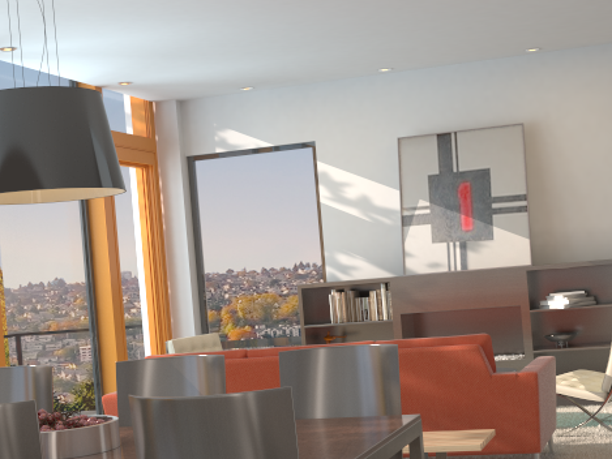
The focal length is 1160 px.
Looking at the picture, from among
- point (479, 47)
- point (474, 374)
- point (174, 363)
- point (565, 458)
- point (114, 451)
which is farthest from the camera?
point (479, 47)

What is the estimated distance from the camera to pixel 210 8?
318 inches

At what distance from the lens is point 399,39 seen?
9.74 meters

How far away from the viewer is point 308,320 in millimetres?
11021

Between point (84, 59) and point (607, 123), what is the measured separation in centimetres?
478

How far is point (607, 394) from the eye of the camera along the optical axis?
7377 millimetres

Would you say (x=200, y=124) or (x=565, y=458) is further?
(x=200, y=124)

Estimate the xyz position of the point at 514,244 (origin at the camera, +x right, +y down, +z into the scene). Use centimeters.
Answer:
(192, 14, 1064)

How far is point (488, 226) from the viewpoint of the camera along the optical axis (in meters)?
10.7

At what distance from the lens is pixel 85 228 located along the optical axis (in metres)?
10.7

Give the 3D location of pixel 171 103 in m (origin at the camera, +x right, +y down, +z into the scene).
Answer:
(-1.38, -1.29, 11.91)

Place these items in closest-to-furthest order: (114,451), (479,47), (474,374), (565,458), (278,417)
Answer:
1. (278,417)
2. (114,451)
3. (474,374)
4. (565,458)
5. (479,47)

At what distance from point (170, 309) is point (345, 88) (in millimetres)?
2894

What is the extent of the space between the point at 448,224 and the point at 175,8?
12.9 ft

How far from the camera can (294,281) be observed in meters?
11.7

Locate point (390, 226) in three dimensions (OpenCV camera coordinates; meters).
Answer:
(0.83, -0.03, 11.34)

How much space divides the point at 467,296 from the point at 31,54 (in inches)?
170

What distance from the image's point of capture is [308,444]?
3700mm

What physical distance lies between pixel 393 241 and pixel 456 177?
0.91 metres

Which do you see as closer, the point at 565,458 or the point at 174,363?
the point at 174,363

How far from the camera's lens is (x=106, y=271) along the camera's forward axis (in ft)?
35.0

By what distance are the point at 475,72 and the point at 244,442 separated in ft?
28.1

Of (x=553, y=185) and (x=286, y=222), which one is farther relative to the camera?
(x=286, y=222)
